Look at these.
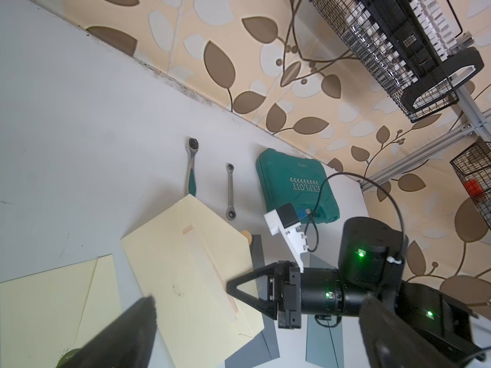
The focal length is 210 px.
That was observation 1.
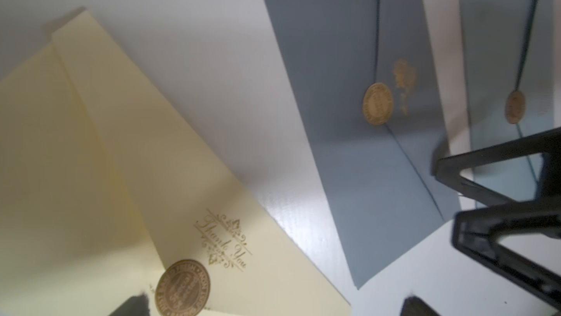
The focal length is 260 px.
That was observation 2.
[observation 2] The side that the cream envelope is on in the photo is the left.
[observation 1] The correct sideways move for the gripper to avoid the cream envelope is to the right.
